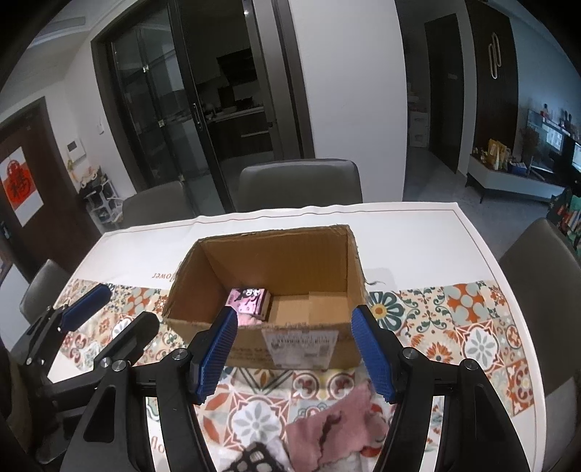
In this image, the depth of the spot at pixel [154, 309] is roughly 17 inches.
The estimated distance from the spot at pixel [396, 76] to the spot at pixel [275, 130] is 36 inches.
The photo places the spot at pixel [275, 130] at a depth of 56 inches.
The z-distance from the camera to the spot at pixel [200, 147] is 56 inches.
